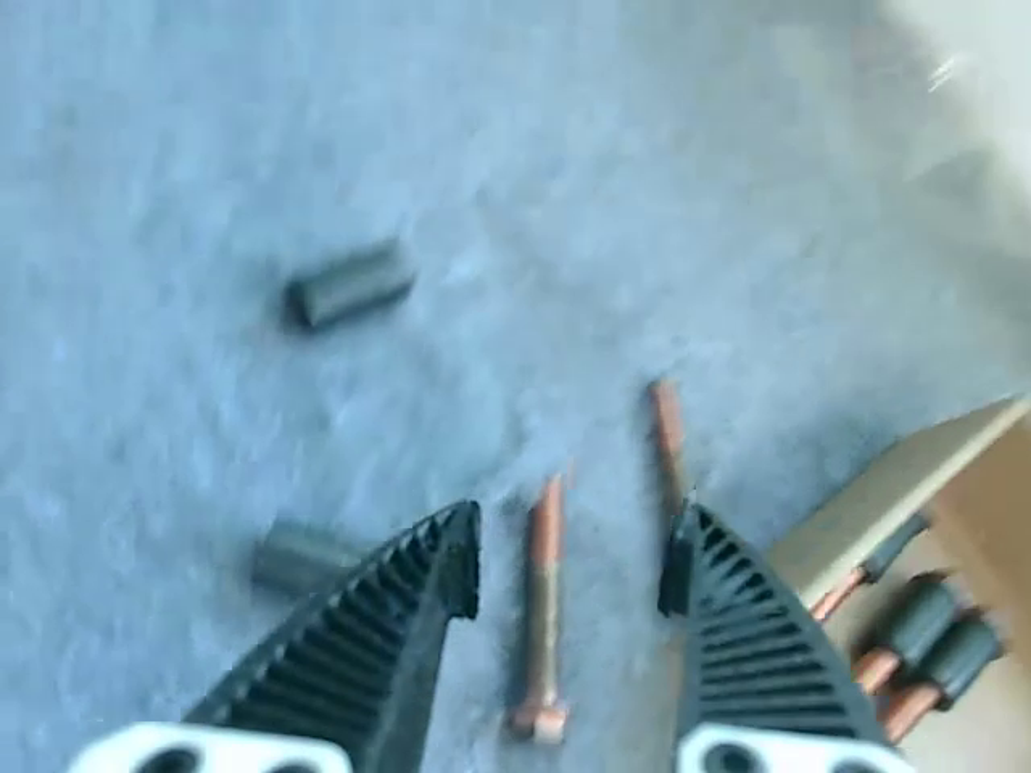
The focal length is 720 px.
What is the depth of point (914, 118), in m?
0.40
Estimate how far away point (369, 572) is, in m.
0.10
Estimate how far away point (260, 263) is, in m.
0.22
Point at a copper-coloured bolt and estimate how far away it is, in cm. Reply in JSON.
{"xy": [542, 715], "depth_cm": 19.6}
